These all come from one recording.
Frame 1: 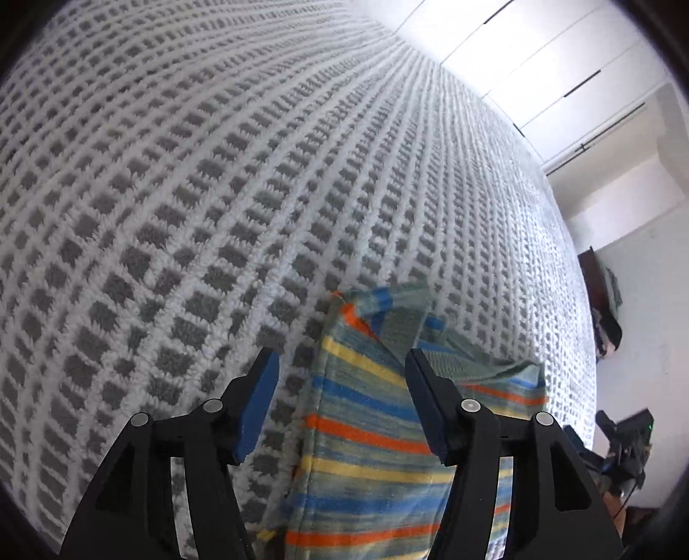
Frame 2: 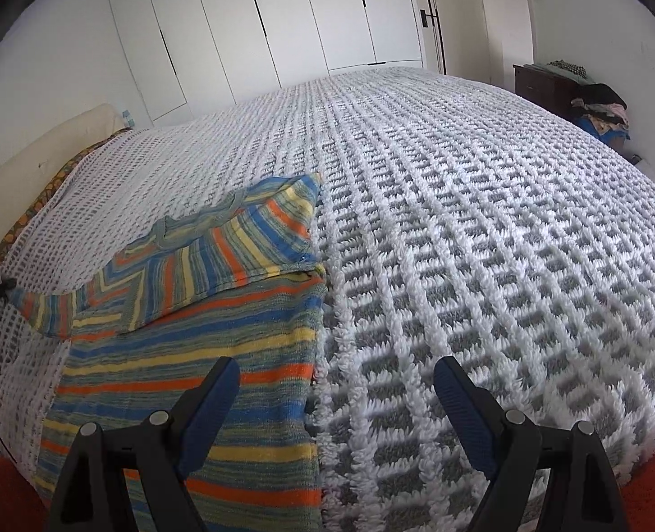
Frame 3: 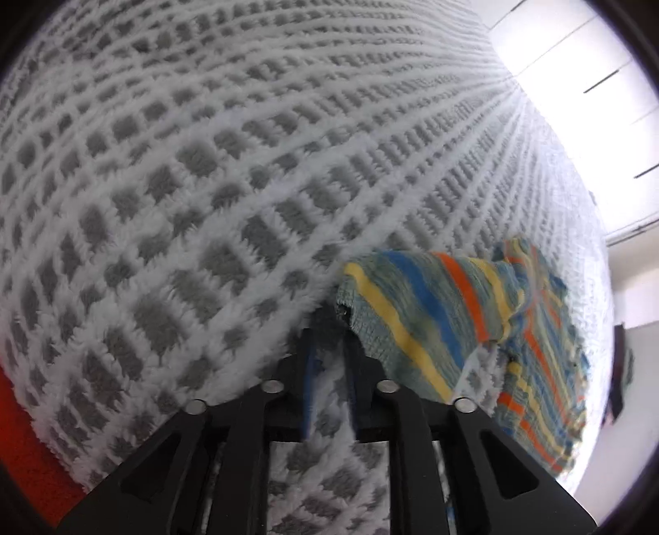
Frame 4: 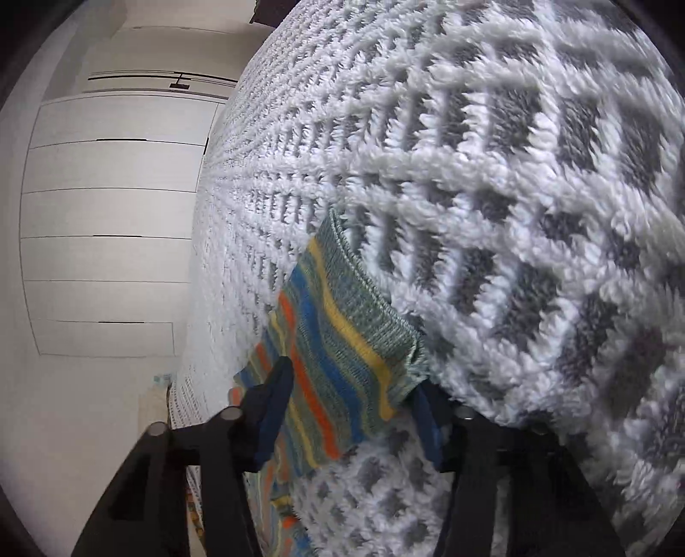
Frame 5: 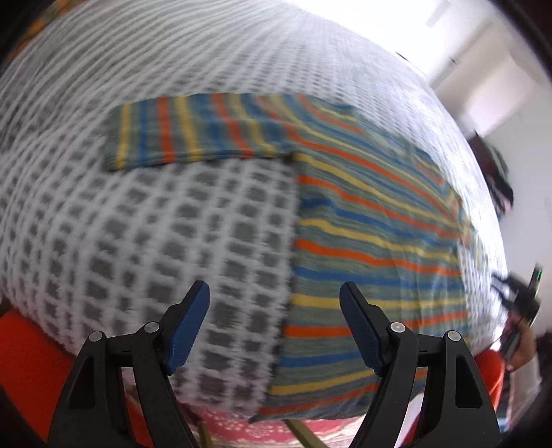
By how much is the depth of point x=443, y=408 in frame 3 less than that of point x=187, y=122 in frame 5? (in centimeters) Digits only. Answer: 11
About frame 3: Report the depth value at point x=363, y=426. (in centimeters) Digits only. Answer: 6
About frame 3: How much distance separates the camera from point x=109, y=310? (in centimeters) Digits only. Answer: 7
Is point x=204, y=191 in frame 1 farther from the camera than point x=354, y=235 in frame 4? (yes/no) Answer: Yes
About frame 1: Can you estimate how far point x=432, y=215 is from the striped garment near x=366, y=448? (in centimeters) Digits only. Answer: 23
